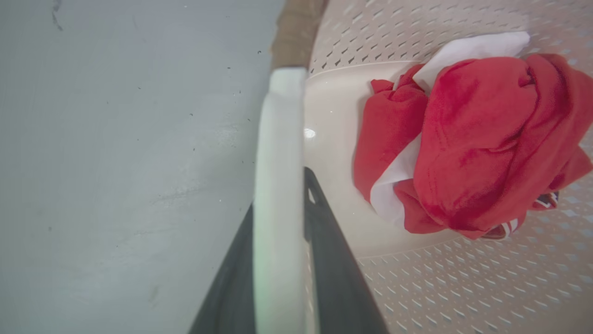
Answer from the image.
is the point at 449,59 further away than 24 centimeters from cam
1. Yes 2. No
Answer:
2
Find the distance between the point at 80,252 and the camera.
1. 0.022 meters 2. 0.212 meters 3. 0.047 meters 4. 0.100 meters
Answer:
2
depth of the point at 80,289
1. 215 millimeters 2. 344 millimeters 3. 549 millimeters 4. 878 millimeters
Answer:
1
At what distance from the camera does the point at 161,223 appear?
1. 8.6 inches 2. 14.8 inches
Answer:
1
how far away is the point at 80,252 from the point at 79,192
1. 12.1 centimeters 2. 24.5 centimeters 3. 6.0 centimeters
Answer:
3
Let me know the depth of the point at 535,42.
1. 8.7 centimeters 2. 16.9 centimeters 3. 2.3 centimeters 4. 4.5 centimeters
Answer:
2
